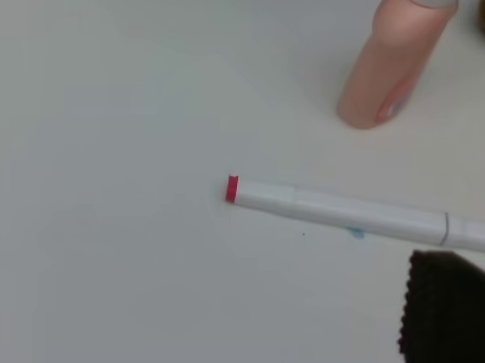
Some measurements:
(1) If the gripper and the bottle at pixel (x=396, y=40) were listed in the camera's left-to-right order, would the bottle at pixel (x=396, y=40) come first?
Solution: no
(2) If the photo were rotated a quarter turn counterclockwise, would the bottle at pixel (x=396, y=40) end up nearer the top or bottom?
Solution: top
